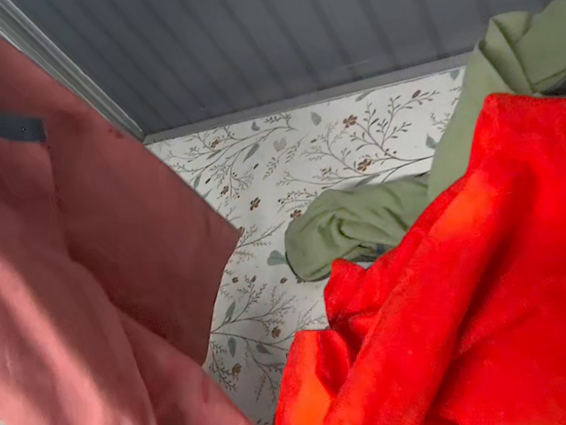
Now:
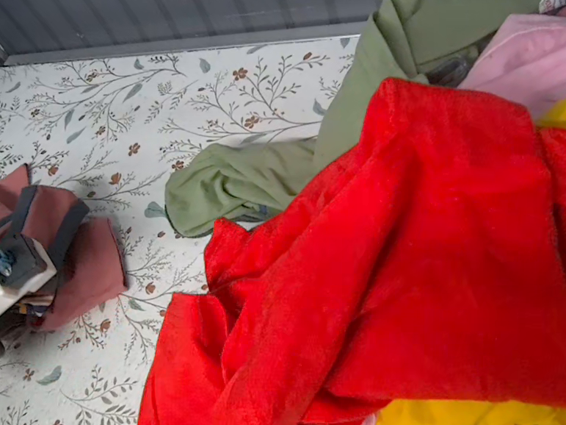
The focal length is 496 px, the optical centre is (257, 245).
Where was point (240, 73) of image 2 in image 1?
[350, 120]
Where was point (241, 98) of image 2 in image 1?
[353, 143]
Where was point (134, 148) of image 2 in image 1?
[255, 203]
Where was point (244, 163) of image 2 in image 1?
[358, 205]
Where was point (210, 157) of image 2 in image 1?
[325, 203]
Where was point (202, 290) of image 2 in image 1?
[324, 328]
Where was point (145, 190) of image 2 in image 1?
[267, 240]
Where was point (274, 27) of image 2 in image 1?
[381, 72]
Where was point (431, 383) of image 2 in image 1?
out of view
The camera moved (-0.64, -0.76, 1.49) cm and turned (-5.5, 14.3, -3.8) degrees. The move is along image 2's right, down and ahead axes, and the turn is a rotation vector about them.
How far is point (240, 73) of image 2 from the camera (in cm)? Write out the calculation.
Match in image 1: (350, 120)
Lens distortion: small, but non-square pixels can throw off triangulation
Depth ≈ 56.3 cm
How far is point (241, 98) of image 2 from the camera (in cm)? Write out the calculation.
Match in image 1: (353, 143)
Lens distortion: small, but non-square pixels can throw off triangulation
Depth ≈ 54.2 cm
